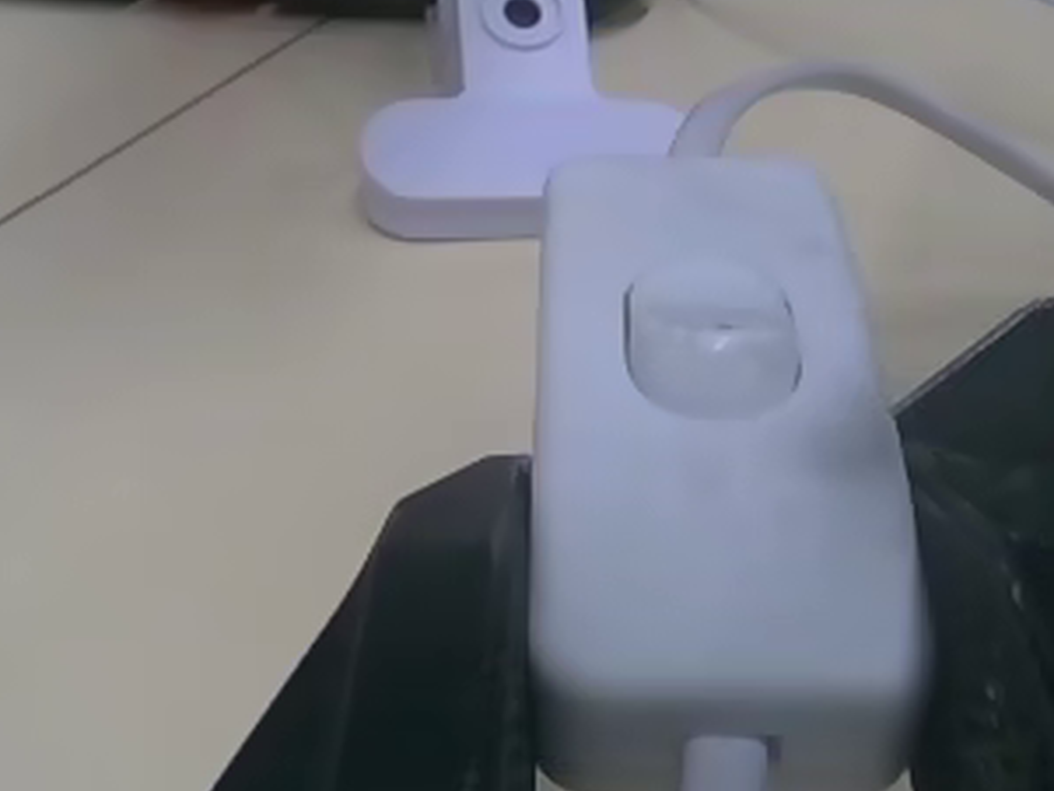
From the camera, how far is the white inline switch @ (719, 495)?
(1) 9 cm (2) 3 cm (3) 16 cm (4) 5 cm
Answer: 1
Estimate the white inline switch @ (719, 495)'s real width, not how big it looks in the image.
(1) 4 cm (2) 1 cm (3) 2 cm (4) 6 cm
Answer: 3
